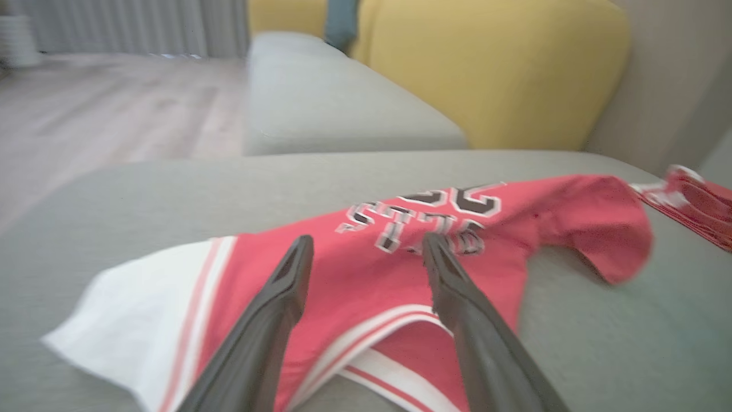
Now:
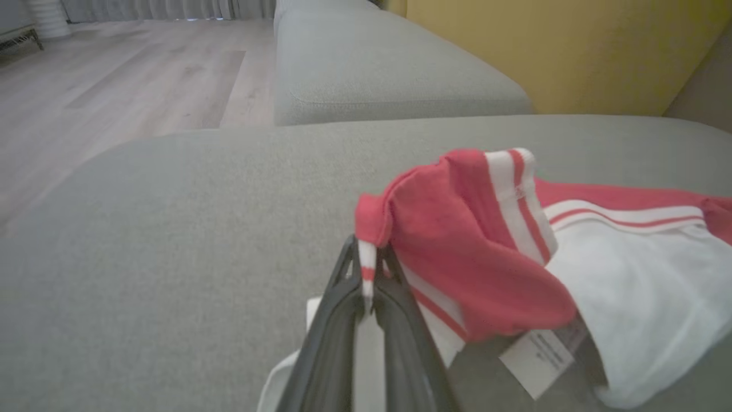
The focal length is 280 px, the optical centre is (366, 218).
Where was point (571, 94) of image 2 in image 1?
[499, 134]
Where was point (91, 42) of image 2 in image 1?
[62, 72]
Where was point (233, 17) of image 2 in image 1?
[209, 55]
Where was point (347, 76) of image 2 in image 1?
[308, 115]
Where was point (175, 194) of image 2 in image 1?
[149, 208]
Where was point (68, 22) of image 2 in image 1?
[40, 51]
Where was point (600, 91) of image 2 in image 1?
[521, 131]
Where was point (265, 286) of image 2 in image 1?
hidden
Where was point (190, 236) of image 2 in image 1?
[161, 240]
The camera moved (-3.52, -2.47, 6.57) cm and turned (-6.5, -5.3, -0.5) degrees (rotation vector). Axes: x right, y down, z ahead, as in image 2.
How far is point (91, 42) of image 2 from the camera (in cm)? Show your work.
Match in image 1: (62, 72)
Lens distortion: too large to triangulate
Depth by eye ≈ 202.7 cm
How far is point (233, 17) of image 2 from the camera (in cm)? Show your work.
Match in image 1: (209, 55)
Lens distortion: small
Without the rotation = (209, 55) rotated by (6.5, 5.3, 0.5) degrees = (233, 17)
Parallax in x = 233 - 233 = 0 px, too small to triangulate
Depth by eye ≈ 285.7 cm
